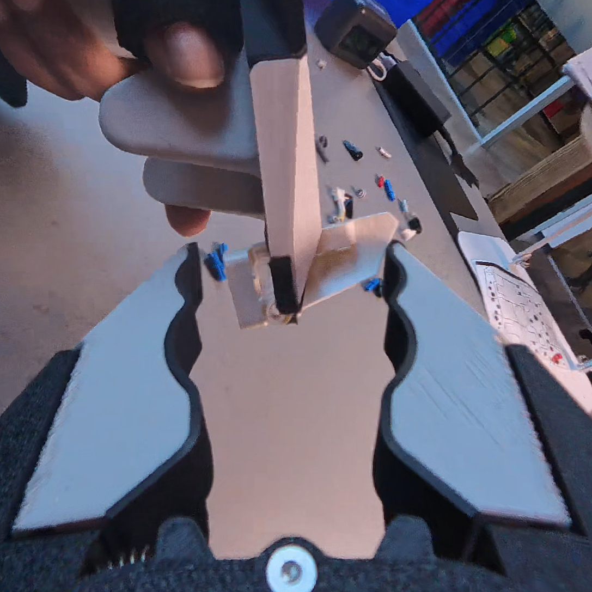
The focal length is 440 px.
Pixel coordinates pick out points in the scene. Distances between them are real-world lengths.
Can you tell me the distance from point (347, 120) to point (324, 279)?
0.365 m

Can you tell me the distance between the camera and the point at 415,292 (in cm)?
11.0

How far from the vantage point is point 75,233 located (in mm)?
189

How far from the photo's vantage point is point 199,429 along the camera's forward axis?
74 mm

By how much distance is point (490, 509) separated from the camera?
63 millimetres

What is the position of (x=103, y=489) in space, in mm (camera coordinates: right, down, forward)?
(-28, 28, 65)

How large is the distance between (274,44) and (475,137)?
173.07 inches

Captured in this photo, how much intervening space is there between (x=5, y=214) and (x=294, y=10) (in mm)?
138

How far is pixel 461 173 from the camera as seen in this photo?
0.614m

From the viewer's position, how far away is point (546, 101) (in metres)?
3.598

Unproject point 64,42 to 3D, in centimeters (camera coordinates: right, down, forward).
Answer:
(-7.2, -8.0, 13.7)

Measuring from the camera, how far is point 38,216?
18.2 centimetres

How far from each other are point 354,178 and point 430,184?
0.165 metres

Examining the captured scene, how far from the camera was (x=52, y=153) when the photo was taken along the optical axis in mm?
200

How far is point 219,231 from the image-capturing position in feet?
0.814

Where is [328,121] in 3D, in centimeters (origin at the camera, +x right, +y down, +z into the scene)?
(3.1, -16.6, 41.3)
